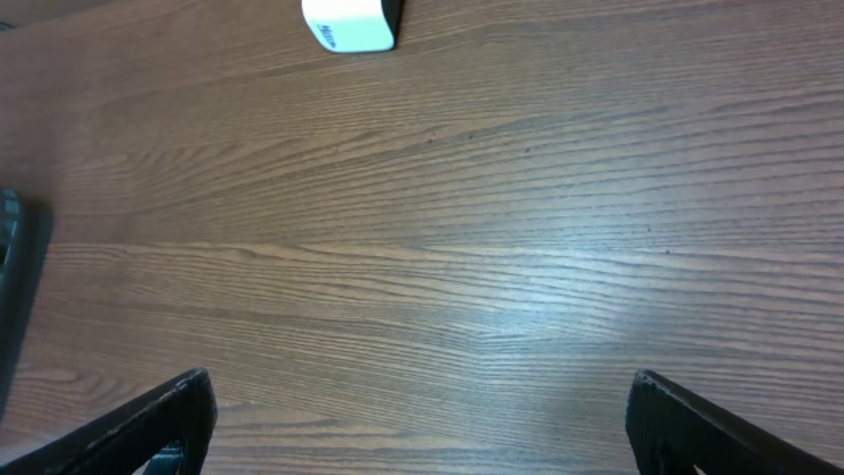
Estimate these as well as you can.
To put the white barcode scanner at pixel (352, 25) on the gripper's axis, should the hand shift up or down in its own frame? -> up
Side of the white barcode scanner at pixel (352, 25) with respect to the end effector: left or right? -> left
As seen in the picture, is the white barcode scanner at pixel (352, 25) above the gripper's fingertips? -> yes
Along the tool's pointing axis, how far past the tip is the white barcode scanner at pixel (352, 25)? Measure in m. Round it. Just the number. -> 0.40
